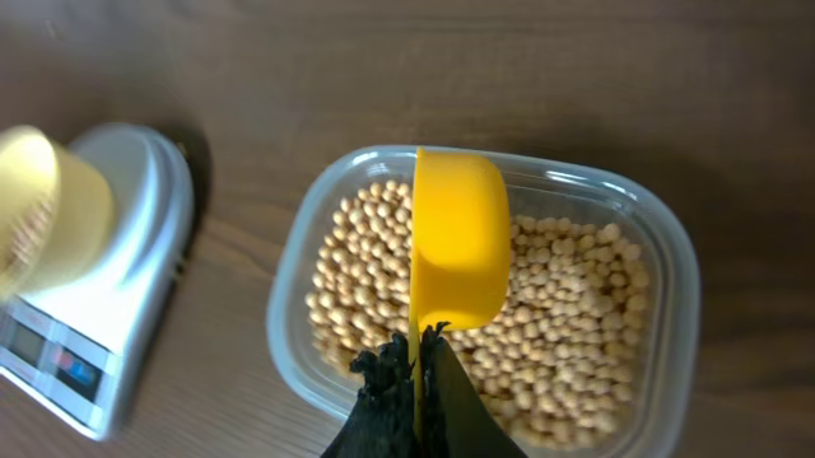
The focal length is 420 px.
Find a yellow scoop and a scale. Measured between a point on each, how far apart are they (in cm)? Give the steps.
Yellow scoop: at (460, 265), depth ≈ 11.8 cm
Scale: at (78, 326), depth ≈ 30.5 cm
Difference across the image ≈ 26.6 cm
Depth difference = 30.5 - 11.8 = 18.7 cm
Straight-line distance = √(difference across the image² + depth difference²) = √(26.6² + 18.7²) = 32.5 cm
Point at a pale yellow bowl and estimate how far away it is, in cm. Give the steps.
Pixel: (29, 157)
Opposite edges: (57, 144), (57, 285)
Apparent size = 285 - 144 = 141 px
Physical size ≈ 9.3 cm
Distance = focal length · physical size / apparent size = 420 · 9.3 / 141 = 27.7 cm
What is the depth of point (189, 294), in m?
0.304
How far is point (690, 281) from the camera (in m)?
0.131
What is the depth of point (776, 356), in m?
0.174
